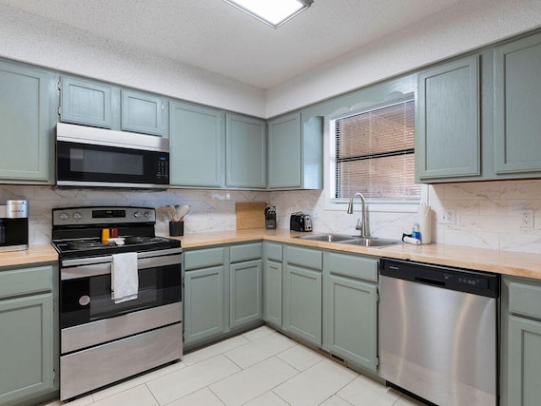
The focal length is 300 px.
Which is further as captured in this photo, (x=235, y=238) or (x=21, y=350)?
(x=235, y=238)

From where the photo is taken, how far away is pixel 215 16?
2142 mm

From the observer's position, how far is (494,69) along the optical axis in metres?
1.80

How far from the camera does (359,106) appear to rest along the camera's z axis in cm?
280

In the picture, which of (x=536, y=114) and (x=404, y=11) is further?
(x=404, y=11)

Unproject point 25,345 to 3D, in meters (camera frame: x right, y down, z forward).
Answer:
(-1.49, 0.86, 1.83)

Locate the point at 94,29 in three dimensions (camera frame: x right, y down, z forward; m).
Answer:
(-1.35, -1.33, 2.31)

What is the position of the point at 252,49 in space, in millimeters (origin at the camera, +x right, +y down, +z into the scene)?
(-158, -1341, 2628)

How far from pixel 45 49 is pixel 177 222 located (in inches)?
64.5

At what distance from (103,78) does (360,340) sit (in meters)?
2.79

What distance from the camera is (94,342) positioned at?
2020 millimetres

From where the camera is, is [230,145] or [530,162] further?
[230,145]

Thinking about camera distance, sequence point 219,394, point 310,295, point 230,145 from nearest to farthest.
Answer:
point 219,394 < point 310,295 < point 230,145

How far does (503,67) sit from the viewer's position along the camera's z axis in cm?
177

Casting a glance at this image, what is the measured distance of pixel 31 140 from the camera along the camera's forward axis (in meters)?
2.09

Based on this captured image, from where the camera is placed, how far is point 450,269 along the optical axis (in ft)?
5.52

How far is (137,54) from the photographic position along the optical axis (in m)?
2.57

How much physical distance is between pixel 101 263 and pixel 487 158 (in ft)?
8.49

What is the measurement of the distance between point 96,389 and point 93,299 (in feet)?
2.03

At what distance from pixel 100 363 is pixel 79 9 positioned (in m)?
2.41

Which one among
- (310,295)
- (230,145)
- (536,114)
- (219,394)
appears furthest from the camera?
(230,145)

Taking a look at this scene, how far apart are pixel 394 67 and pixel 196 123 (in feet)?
5.92

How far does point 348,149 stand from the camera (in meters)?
3.10
